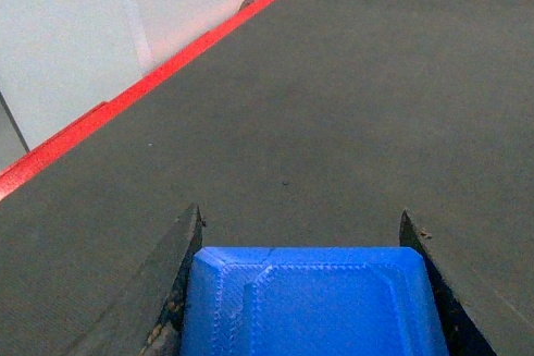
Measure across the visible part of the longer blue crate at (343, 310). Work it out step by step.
Physical span ~ 4.1 cm
Edges: (186, 310), (435, 310)
Span in pixels = 435 - 186 = 249 px
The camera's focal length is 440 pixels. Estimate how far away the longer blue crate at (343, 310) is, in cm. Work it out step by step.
Distance = focal length * physical span / span in pixels = 440 * 4.1 / 249 = 7.2 cm
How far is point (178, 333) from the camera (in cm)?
6.9
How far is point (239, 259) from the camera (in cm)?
7.4
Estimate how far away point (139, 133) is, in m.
0.552
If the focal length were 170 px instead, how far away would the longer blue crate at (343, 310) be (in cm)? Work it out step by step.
Distance = focal length * physical span / span in pixels = 170 * 4.1 / 249 = 2.8 cm
